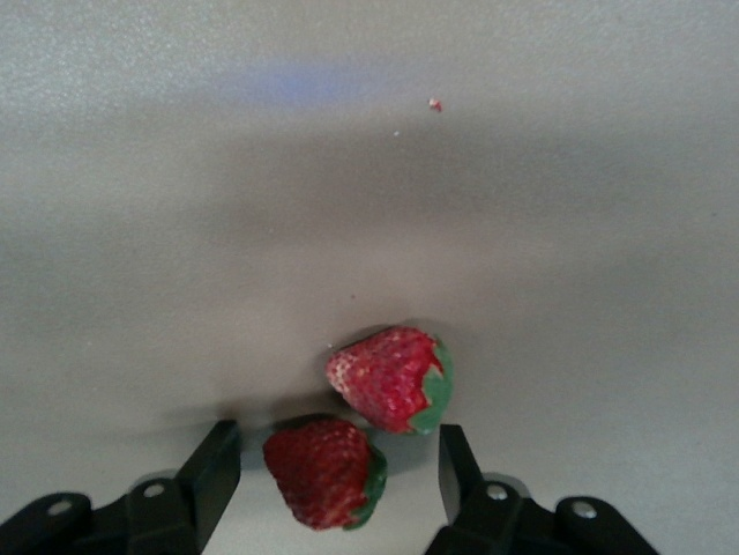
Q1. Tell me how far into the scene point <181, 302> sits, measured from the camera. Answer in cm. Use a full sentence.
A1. Point <181, 302> lies at roughly 13.3 cm from the camera.

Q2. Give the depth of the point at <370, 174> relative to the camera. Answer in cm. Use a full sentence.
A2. Along the camera's viewing axis, the point at <370, 174> is 12.5 cm out.

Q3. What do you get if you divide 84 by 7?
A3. 12

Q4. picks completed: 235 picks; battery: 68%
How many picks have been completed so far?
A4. 235 picks

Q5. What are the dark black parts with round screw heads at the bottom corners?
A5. They look like the two fingers of a gripper.

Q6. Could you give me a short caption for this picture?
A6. Two strawberries rest on a pale surface near a black robotic gripper.

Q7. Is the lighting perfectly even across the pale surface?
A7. No, there are soft shadows and a faint bluish patch on it.

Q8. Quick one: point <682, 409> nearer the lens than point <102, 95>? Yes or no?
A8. no

